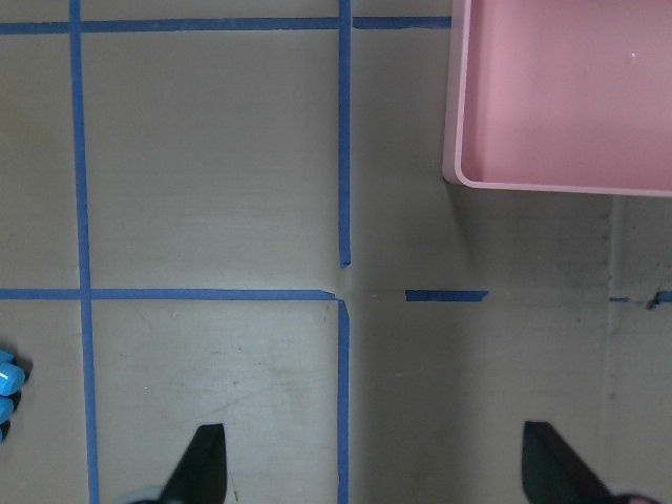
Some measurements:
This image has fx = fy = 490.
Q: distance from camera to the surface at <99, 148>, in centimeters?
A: Along the camera's viewing axis, the surface at <99, 148> is 43.9 cm out.
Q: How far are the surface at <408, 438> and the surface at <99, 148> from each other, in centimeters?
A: Between the surface at <408, 438> and the surface at <99, 148>, the distance is 38.7 cm.
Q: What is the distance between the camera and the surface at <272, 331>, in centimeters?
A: The estimated depth of the surface at <272, 331> from the camera is 44.8 cm.
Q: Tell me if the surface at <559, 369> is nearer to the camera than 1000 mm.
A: yes
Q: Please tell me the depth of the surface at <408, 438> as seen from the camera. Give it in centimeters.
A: The distance between the lens and the surface at <408, 438> is 45.2 cm.
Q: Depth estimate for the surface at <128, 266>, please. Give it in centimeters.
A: The surface at <128, 266> is at a depth of 44.7 cm.
